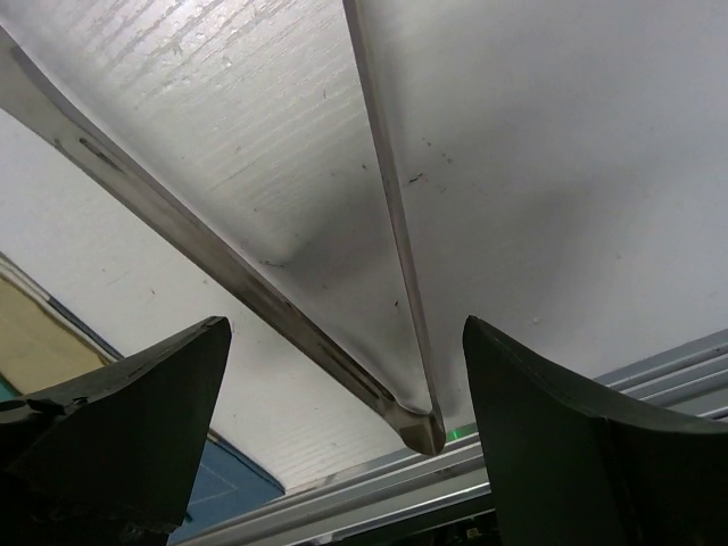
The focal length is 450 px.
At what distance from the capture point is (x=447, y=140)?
15.3 centimetres

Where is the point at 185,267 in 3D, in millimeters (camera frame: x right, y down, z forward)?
(-73, -5, 181)

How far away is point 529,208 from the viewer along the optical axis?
0.165 metres

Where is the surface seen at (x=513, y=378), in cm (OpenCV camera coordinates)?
(3.4, 2.3, 10.2)

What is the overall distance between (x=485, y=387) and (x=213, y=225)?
115 mm

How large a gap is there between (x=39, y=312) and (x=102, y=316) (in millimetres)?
25

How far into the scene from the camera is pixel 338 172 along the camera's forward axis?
0.159 metres

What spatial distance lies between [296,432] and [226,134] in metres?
0.155

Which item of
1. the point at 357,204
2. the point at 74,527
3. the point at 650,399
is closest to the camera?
the point at 74,527

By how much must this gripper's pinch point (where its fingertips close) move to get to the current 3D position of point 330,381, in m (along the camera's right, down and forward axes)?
(-0.010, 0.032, 0.065)

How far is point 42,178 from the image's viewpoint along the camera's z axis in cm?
16.2

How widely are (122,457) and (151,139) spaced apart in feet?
0.364

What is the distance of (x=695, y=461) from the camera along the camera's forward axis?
4.7 centimetres

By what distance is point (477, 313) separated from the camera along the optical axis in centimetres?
19.1

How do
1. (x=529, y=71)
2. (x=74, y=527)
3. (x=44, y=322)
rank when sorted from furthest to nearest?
(x=44, y=322), (x=529, y=71), (x=74, y=527)

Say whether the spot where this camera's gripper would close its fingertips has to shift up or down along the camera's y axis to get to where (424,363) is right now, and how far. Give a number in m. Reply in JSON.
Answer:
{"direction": "down", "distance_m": 0.022}

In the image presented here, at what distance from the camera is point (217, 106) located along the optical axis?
5.83 inches

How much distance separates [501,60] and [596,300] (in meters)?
0.106

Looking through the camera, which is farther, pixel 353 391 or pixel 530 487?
pixel 353 391

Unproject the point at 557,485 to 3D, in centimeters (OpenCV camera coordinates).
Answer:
(3.5, 3.7, 7.9)

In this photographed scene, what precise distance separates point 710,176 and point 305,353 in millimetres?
173

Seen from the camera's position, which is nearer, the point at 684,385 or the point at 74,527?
the point at 74,527

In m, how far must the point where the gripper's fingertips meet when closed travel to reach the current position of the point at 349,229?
0.042

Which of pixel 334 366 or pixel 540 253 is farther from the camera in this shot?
pixel 334 366

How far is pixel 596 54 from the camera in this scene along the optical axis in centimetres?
13.7

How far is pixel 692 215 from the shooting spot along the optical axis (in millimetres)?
165

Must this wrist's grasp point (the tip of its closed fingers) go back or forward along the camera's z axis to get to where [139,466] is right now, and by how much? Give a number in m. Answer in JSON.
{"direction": "back", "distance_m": 0.056}
